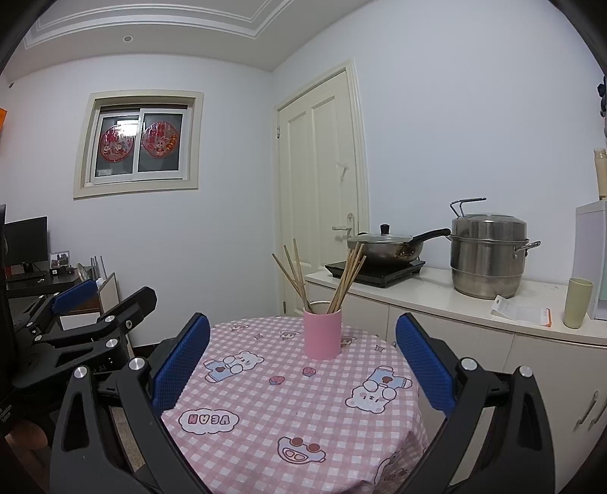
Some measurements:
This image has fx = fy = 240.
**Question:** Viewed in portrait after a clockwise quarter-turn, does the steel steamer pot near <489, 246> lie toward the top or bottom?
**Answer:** bottom

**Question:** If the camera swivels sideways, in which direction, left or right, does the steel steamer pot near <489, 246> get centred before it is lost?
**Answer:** right

